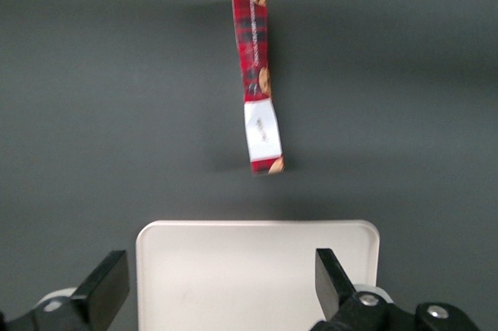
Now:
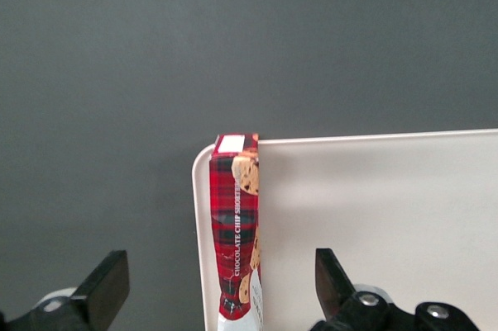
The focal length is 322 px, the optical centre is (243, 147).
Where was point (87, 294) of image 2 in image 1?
on the gripper
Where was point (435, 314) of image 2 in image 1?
on the gripper
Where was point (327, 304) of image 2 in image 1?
on the gripper
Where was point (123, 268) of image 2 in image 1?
on the gripper
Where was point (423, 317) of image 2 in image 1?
on the gripper
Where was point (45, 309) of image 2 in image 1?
on the gripper
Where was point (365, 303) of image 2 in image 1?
on the gripper
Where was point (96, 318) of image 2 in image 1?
on the gripper
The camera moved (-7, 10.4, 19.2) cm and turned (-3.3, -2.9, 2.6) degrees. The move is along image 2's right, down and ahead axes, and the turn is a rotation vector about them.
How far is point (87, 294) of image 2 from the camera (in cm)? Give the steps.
Match in image 1: it moves with the camera, so can't triangulate
Estimated depth ≈ 11.3 cm
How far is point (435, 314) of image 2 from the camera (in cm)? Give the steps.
Match in image 1: it moves with the camera, so can't triangulate
Estimated depth ≈ 9.3 cm
